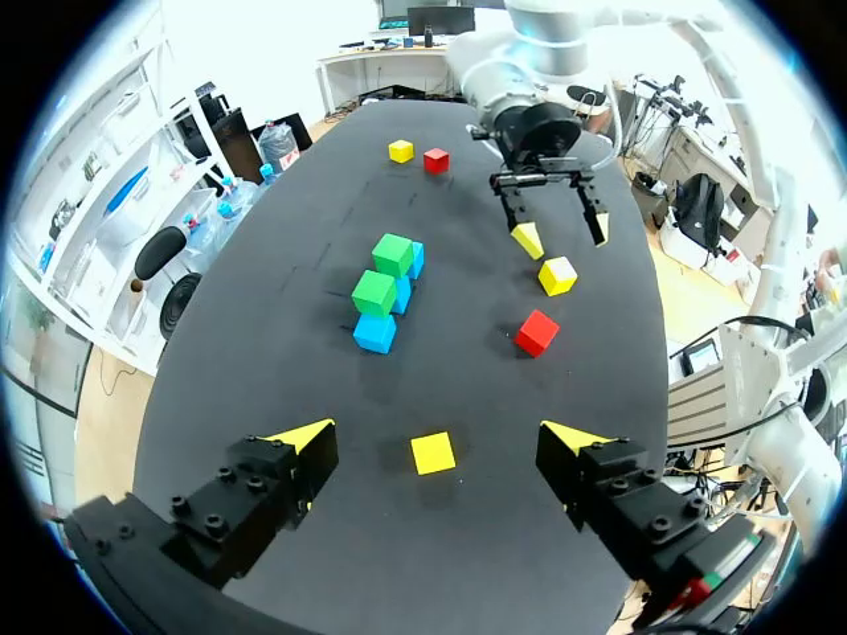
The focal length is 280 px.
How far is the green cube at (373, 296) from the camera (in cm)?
24.7
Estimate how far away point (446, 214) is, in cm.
36.3
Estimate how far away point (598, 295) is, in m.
0.30
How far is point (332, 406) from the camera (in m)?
0.25
